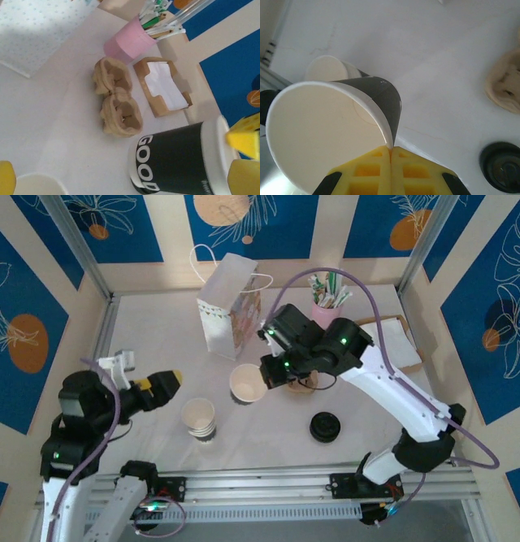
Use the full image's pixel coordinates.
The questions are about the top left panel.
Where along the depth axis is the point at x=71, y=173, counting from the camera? 0.429 m
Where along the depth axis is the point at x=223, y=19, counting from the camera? 0.874 m
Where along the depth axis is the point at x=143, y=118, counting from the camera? 0.687 m
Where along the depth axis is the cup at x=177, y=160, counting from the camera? 0.220 m
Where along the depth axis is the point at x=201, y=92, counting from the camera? 0.911 m
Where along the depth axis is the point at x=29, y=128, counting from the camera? 0.404 m
